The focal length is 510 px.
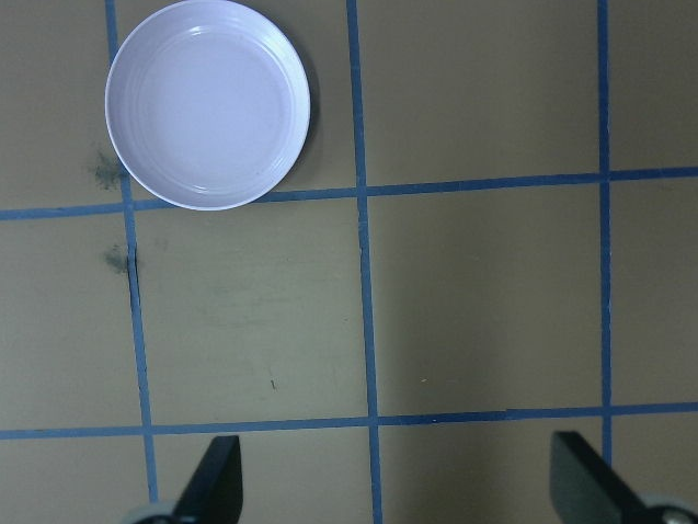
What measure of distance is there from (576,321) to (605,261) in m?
0.067

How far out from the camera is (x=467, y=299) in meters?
0.517

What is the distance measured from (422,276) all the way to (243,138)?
22.8cm

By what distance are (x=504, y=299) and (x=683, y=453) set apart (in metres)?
0.248

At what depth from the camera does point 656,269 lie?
1.656 ft

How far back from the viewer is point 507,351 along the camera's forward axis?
0.520 metres

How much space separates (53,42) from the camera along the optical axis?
514 millimetres

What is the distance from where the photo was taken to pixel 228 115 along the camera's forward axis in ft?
1.670

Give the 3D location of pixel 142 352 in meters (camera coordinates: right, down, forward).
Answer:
(-0.218, 0.096, 0.540)

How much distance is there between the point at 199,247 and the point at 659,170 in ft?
1.536

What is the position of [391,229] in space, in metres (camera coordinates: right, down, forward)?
(0.043, -0.033, 0.514)

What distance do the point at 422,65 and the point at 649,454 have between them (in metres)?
0.463

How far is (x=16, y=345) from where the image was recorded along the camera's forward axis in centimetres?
54.6

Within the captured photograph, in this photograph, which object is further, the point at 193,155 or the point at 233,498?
the point at 193,155

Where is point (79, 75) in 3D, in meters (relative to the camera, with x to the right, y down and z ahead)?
(-0.274, -0.190, 0.516)

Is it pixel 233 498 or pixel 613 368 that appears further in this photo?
pixel 613 368

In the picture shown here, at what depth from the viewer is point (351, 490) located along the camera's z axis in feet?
1.779

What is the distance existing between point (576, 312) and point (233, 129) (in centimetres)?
39.4

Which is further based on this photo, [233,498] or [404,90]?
[404,90]

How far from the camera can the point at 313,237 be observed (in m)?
0.519

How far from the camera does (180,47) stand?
0.501 metres
